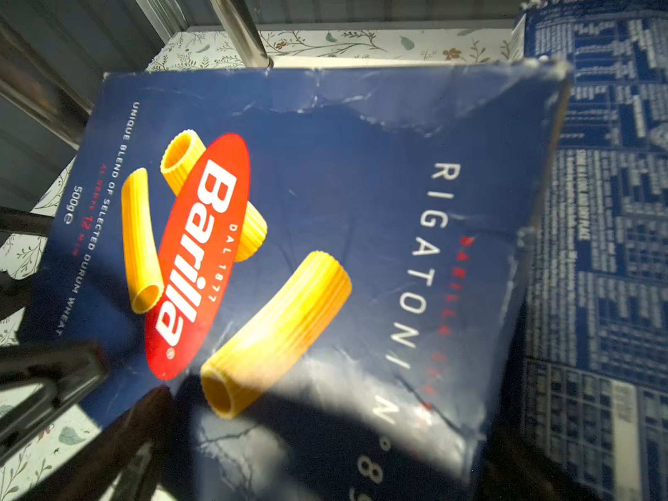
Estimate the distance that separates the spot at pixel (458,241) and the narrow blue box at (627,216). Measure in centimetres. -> 10.8 centimetres
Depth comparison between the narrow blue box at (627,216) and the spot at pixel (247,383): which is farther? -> the narrow blue box at (627,216)
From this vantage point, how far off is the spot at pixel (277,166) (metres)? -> 0.087 metres
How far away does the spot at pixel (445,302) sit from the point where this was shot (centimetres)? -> 6.3 centimetres
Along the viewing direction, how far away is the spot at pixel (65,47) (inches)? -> 15.7 inches
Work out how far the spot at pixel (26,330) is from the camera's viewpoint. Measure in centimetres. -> 12.2 centimetres
